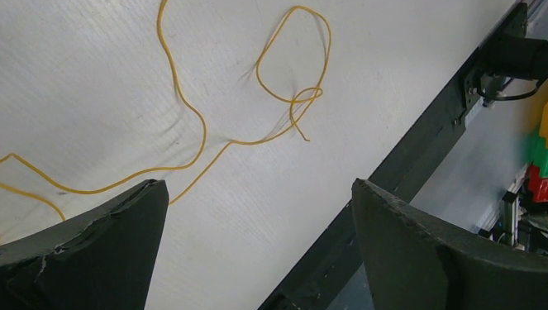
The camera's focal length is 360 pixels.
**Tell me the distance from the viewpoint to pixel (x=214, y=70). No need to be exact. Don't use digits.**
twenty-eight centimetres

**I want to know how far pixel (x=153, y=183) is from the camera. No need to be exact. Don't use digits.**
thirteen centimetres

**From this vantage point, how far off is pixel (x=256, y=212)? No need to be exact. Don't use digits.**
thirty-seven centimetres

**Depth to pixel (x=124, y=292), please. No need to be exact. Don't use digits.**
ten centimetres

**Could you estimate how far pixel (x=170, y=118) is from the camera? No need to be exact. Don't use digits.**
twenty-seven centimetres

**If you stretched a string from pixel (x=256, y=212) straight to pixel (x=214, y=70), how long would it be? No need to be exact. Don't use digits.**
sixteen centimetres

